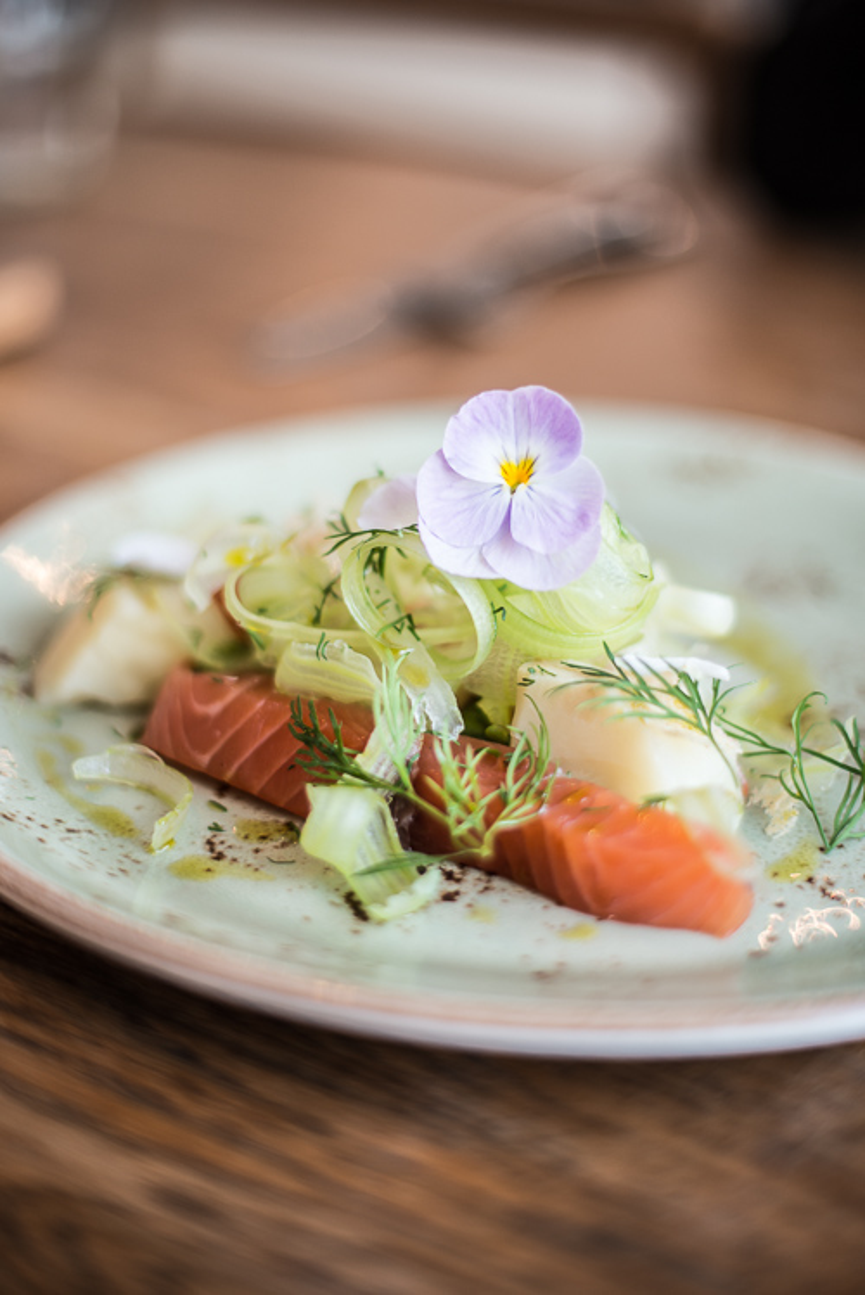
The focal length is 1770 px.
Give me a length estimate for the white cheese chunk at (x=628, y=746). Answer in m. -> 0.047 meters
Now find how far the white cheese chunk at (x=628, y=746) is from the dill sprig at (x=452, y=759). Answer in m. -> 0.033 meters
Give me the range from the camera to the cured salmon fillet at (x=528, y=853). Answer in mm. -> 326 millimeters
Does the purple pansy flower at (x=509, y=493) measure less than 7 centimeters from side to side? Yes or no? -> yes
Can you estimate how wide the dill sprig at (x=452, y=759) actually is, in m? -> 0.025 meters
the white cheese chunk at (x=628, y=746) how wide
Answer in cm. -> 2.8 centimeters
